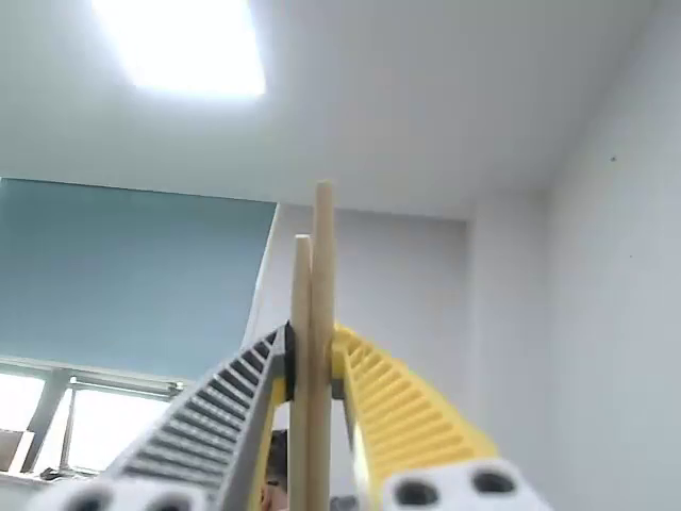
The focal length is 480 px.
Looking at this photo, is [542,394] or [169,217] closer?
[542,394]

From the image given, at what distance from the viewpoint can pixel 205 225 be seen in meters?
2.277

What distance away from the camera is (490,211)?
192.4cm

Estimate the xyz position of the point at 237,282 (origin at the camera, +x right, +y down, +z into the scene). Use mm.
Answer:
(-401, 145, 2128)

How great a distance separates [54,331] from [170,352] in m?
0.519

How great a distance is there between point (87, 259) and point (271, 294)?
0.895 m

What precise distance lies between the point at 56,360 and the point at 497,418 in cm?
172.6

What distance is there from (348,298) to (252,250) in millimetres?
534

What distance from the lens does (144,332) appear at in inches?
80.45

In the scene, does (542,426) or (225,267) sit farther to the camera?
(225,267)

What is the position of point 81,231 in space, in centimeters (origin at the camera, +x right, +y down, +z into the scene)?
(-116.7, -8.5, 229.1)

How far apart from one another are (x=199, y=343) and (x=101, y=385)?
1.389ft

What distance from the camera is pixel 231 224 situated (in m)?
2.273

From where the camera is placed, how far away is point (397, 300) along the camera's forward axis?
6.343ft

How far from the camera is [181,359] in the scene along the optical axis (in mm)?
1980

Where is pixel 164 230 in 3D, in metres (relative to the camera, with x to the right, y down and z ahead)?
(-0.773, -0.090, 2.276)

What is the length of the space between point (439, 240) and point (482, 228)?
20.6cm

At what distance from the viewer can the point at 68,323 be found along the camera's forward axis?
6.806 feet

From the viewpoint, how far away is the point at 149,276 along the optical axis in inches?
85.27

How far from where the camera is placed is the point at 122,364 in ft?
6.506
